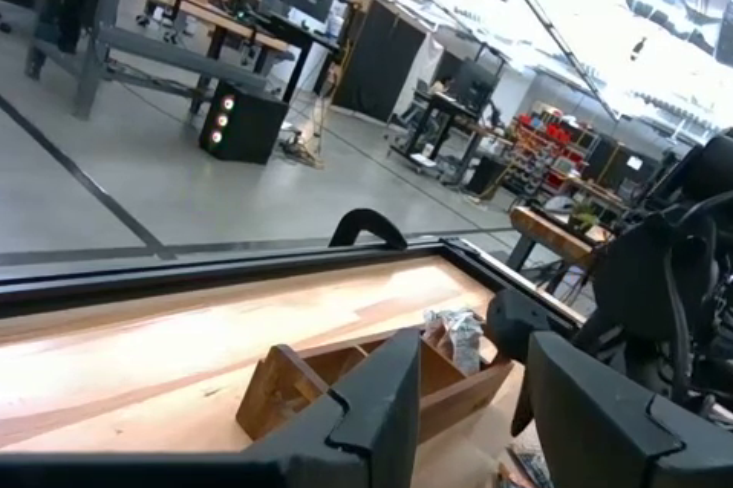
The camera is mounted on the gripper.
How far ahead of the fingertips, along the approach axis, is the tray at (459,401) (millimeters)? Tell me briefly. 275 mm or so.
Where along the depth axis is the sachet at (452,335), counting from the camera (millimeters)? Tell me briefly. Somewhere near 442 mm.
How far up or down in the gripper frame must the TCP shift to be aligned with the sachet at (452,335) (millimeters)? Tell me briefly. Shift 151 mm down.
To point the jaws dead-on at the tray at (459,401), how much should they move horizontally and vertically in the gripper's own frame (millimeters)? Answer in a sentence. It's 6 mm right and 204 mm down in the gripper's frame.
